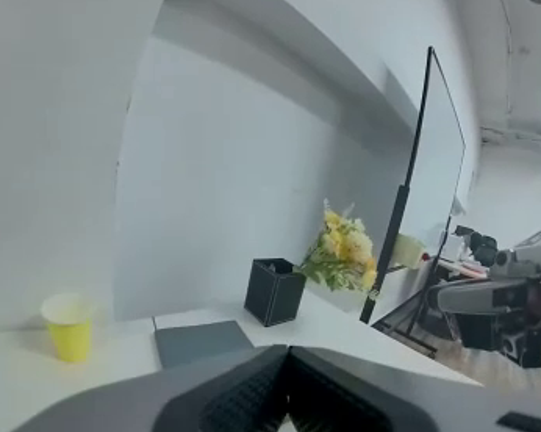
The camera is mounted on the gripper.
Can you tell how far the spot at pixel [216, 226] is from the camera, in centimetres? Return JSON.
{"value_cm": 66.1}
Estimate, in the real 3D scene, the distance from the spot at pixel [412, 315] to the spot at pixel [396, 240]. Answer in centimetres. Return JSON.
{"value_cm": 207.7}
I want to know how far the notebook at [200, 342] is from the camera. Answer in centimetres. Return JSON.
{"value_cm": 35.6}
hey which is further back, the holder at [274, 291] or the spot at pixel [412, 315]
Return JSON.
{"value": "spot at pixel [412, 315]"}
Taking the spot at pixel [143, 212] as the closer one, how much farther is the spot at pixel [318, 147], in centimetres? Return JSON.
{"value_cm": 33.4}
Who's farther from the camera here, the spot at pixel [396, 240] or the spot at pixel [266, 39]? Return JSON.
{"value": "spot at pixel [396, 240]"}
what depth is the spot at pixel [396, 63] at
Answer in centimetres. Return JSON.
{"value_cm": 82.7}
